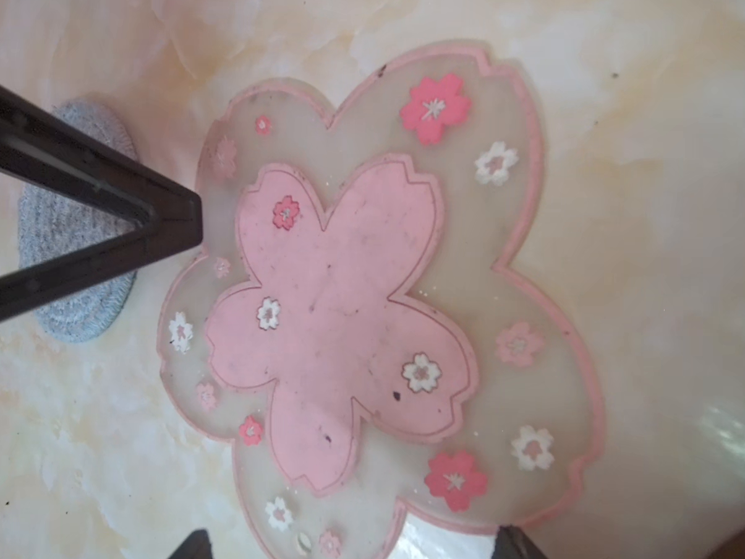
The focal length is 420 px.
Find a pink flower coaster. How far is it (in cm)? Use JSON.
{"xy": [390, 373], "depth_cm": 11.8}
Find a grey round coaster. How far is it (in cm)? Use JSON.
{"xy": [60, 226], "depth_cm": 20.0}
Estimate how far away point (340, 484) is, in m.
0.127
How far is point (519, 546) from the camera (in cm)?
8.4
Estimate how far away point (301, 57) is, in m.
0.134
